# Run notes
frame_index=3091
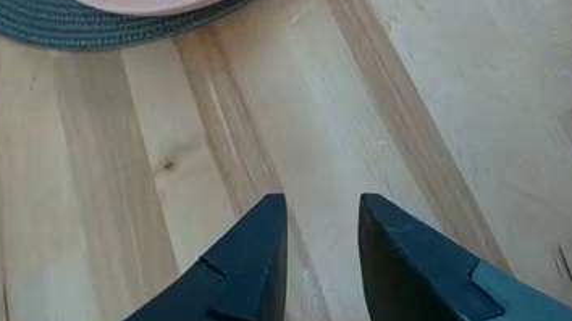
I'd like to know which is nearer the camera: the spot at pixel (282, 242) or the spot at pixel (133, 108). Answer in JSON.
{"answer": "spot at pixel (282, 242)"}
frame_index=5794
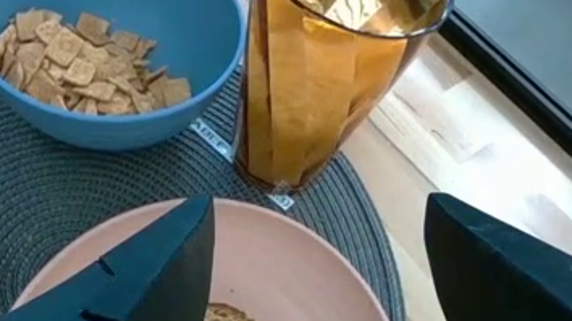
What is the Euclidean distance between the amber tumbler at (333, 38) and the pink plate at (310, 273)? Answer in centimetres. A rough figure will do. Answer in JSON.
{"answer_cm": 15}
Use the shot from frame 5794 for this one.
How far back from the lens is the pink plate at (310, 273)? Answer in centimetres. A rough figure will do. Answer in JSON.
{"answer_cm": 30}
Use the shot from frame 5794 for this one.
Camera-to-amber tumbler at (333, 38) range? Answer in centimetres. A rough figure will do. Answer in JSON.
{"answer_cm": 21}
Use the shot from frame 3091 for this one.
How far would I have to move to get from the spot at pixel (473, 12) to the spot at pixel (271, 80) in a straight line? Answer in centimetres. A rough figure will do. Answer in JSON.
{"answer_cm": 10}
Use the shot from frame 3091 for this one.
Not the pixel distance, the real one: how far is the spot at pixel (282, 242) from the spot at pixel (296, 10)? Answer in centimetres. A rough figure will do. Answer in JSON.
{"answer_cm": 19}
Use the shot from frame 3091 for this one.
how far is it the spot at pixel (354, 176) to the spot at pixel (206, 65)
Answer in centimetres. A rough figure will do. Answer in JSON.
{"answer_cm": 9}
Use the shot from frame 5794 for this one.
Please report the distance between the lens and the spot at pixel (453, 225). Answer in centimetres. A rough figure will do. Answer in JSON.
{"answer_cm": 10}
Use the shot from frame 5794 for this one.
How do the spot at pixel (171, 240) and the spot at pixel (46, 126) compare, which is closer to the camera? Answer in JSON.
{"answer": "spot at pixel (171, 240)"}
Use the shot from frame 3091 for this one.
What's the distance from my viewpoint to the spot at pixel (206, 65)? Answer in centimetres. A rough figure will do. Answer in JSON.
{"answer_cm": 26}
